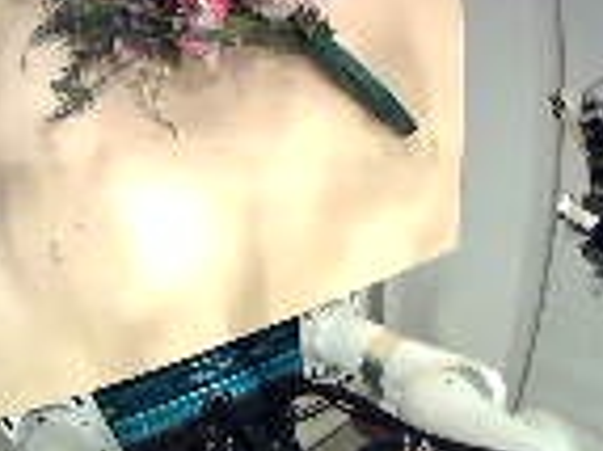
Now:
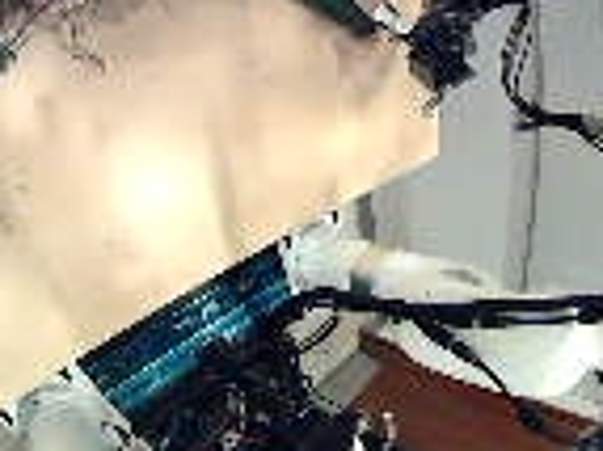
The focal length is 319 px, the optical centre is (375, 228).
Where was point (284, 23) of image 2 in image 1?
[336, 117]
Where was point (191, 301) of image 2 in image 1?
[209, 357]
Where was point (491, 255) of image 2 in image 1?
[495, 351]
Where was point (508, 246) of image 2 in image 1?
[511, 344]
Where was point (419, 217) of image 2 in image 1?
[428, 301]
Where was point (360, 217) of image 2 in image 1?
[373, 297]
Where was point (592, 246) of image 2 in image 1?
[596, 347]
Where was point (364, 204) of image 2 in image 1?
[378, 289]
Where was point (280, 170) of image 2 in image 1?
[311, 251]
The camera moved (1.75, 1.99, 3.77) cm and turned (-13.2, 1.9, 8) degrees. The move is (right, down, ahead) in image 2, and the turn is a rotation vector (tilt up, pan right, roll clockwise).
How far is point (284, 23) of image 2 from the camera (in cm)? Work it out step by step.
Match in image 1: (336, 117)
Lens distortion: too large to triangulate
Depth ≈ 36.1 cm
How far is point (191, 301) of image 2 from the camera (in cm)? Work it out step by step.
Match in image 1: (209, 357)
Lens distortion: too large to triangulate
Depth ≈ 39.3 cm
